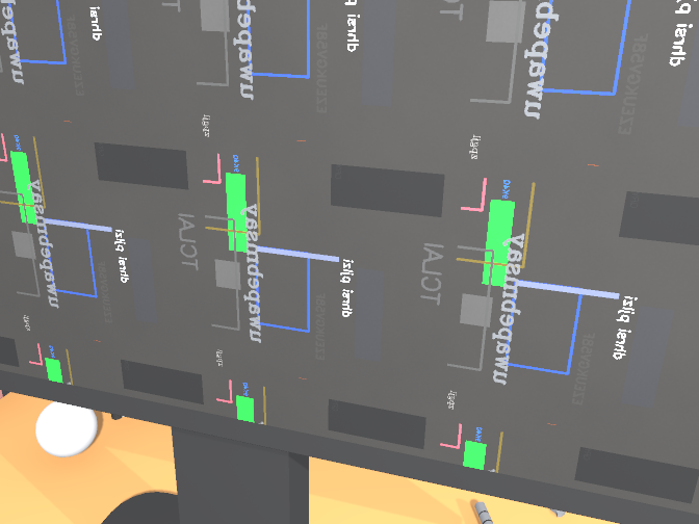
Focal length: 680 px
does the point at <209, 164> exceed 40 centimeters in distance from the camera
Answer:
no
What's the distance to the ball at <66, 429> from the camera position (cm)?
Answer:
That's 44.9 centimeters.
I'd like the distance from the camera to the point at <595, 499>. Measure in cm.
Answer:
The camera is 23.8 centimeters from the point at <595, 499>.
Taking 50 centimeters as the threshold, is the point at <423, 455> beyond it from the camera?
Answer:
no
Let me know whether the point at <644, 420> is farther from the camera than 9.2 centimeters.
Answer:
yes
